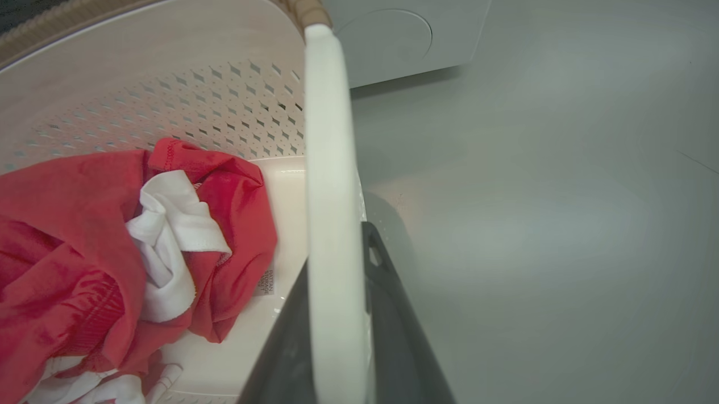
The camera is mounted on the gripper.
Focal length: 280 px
Prompt: Say the depth of pixel (566,40). No need to be exact. Write numbers in words.
Response: One hundred ninety-nine millimetres

Prompt: Work out how far pixel (552,119) is from the camera's viewpoint. No need to be exact. Write numbers in words.
Response: One hundred ninety-seven millimetres

Prompt: Along the viewing direction, how far away is pixel (531,12)? No need to be exact. Write numbers in words.
Response: Two hundred eight millimetres

Prompt: From where this photo was taken, how far away is pixel (535,133)? No need to be exact. Write numbers in words.
Response: One hundred ninety-nine millimetres

Prompt: Kindly provide the distance between pixel (526,205) and pixel (535,133). No need to be exact. Write numbers in words.
Response: Fifty-one millimetres

